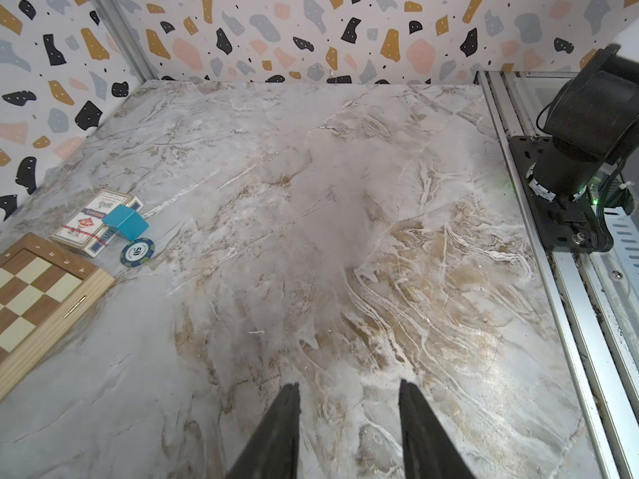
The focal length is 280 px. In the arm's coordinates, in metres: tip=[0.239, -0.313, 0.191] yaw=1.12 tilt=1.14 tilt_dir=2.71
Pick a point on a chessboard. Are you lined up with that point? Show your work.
Chessboard: pixel (21, 302)
Going straight down, the gripper lands at: (360, 444)
Error right in the picture ≈ -0.343 m
Error up in the picture ≈ 0.111 m
Picture right, in the arm's axes = (cos(yaw), sin(yaw)) = (cos(1.12), sin(1.12)) = (0.436, 0.900)
Picture up, in the arm's axes = (-sin(yaw), cos(yaw)) = (-0.900, 0.436)
Move = error right × picture right + error up × picture up = -0.343 × (0.436, 0.900) + 0.111 × (-0.900, 0.436) = (-0.249, -0.260) m
New position = tip + move = (0.239, -0.313) + (-0.249, -0.260) = (-0.010, -0.573) m
Distance to move = √((-0.249)² + (-0.260)²) = 0.360 m
Lined up (within 0.02 m)? 0.360 ≥ 0.02, so no
